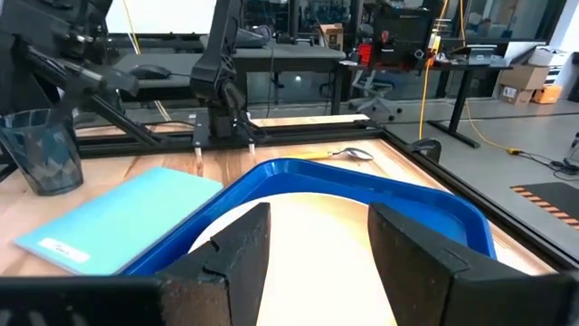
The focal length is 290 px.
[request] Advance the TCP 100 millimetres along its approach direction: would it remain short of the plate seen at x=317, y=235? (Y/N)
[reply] Y
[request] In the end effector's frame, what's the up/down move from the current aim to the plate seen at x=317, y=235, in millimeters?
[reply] down: 160 millimetres
